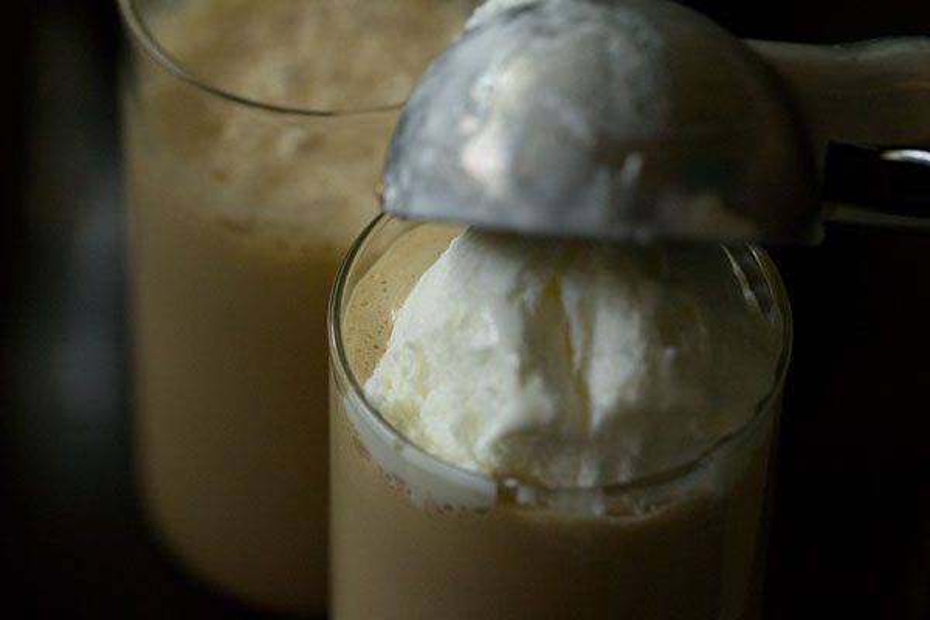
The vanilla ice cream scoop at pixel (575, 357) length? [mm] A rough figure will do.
57
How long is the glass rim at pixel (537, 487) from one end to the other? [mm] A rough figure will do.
65
